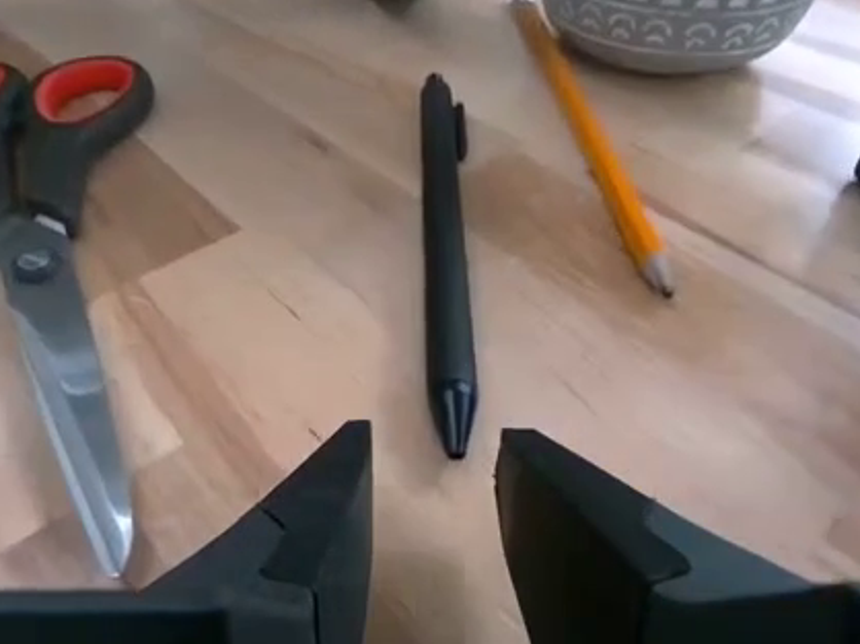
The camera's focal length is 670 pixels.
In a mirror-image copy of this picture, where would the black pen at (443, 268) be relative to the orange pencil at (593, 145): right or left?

Right.

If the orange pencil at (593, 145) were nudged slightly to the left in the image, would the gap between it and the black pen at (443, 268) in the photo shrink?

Yes.

